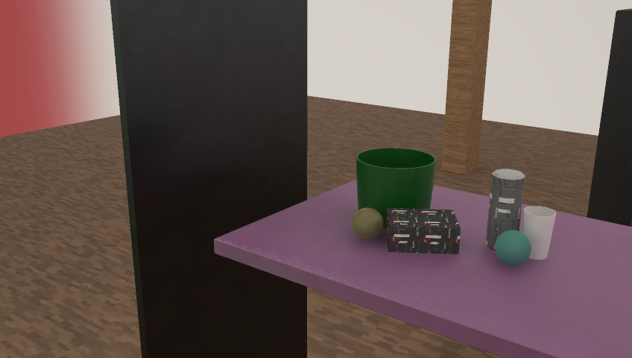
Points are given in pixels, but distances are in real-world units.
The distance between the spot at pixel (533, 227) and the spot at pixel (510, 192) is 0.07 m.
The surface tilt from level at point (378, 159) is 88°.
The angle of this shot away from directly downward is 73°.
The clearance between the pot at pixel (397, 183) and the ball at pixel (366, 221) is 0.03 m.
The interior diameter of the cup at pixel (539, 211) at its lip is 0.05 m.
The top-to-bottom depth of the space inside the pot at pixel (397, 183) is 0.12 m.
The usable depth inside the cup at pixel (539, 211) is 0.07 m.
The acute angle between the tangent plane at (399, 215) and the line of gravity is 90°.
